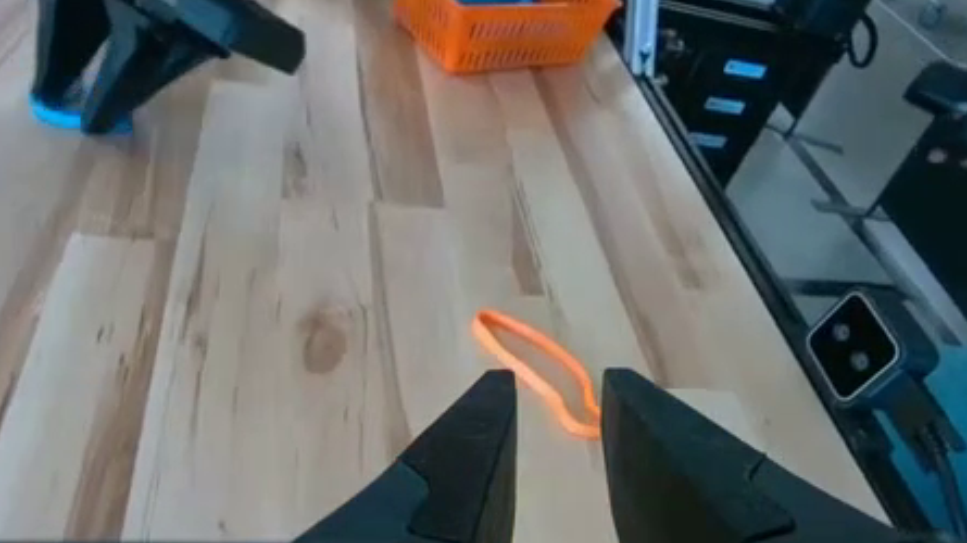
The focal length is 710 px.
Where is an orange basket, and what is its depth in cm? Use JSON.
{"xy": [481, 38], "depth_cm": 48.1}
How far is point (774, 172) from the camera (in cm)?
233.5
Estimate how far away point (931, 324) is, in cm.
193.7
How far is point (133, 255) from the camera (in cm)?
30.8
